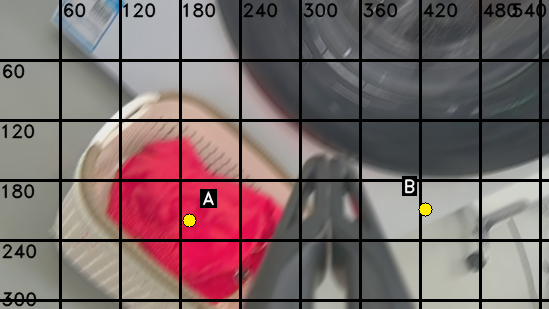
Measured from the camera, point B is twenty-two inches away.
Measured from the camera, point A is nineteen inches away.
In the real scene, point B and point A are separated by thirteen inches, point to point.
